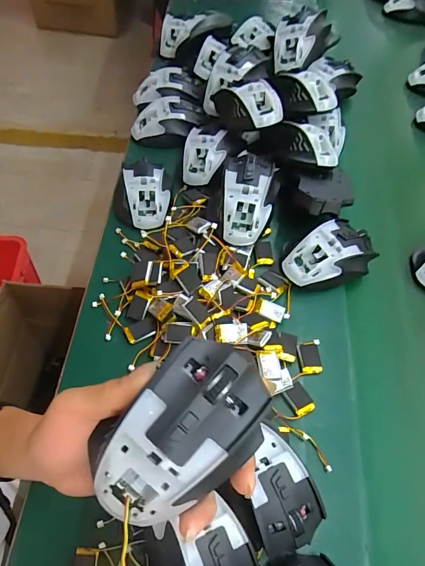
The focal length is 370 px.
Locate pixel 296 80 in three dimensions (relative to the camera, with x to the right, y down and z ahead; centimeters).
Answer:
(10.3, -25.7, 56.9)

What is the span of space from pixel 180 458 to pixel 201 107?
546 mm

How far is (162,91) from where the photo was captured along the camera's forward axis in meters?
0.622

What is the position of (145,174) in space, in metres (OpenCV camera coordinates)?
(-0.090, -0.132, 0.496)

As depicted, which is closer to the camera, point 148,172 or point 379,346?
point 379,346

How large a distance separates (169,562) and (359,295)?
1.162ft

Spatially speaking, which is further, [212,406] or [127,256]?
[127,256]

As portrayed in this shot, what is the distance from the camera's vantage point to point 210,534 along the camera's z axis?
241 millimetres

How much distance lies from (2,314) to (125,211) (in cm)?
48.8

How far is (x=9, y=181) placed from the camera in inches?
66.30

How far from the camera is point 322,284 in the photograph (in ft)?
1.457

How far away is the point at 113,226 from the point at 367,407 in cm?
37.3

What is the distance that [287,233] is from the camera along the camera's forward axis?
1.615ft

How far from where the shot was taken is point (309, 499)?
28.2 centimetres

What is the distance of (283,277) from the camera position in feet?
1.502

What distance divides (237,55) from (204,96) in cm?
6.7

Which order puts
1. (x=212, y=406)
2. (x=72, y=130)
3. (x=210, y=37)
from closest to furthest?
(x=212, y=406) → (x=210, y=37) → (x=72, y=130)

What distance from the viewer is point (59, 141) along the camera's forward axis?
6.289 ft

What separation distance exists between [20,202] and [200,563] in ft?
5.758

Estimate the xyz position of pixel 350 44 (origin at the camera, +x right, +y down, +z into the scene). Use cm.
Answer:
(28.8, -50.4, 98.0)

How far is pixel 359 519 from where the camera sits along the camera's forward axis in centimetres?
31.4

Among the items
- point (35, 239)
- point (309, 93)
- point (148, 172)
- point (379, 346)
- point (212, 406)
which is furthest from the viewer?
point (35, 239)

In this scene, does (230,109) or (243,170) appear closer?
(243,170)
